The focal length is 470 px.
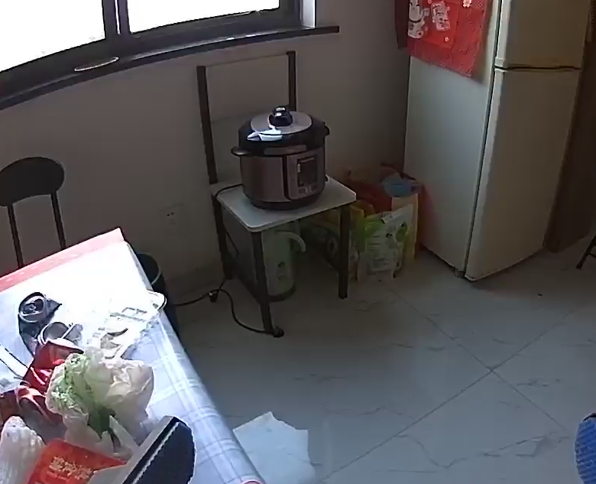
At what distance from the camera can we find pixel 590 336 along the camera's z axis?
57.26 inches

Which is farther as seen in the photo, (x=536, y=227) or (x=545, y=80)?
(x=536, y=227)

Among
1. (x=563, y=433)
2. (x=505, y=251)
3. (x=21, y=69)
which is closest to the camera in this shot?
(x=563, y=433)

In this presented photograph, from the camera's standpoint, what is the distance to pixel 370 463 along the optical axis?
1.157 m

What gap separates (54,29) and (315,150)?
3.225ft

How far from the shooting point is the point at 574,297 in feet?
5.390

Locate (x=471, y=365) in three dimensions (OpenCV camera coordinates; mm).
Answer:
(557, 399, 1418)

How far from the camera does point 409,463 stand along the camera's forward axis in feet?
3.748

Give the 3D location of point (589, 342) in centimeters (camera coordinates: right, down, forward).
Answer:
(104.2, 35.3, 143.2)

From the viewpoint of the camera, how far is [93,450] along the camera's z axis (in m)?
0.392

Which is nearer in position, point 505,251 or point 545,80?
point 545,80

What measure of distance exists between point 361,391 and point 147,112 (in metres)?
1.125

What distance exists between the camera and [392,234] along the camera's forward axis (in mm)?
1750

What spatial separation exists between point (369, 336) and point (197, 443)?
1188mm

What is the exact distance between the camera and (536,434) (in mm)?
1153

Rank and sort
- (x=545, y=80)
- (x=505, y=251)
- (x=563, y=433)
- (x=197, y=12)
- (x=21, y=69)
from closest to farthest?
(x=563, y=433) < (x=21, y=69) < (x=545, y=80) < (x=197, y=12) < (x=505, y=251)

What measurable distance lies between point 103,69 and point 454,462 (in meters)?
1.540

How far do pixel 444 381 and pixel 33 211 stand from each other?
1.448m

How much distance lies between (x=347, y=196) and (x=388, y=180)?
0.411m

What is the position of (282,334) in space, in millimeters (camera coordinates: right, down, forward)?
(-58, 319, 1616)

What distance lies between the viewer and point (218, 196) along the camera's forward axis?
62.87 inches

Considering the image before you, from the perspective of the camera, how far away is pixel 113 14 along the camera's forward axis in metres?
1.362

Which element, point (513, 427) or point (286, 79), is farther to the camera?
point (286, 79)
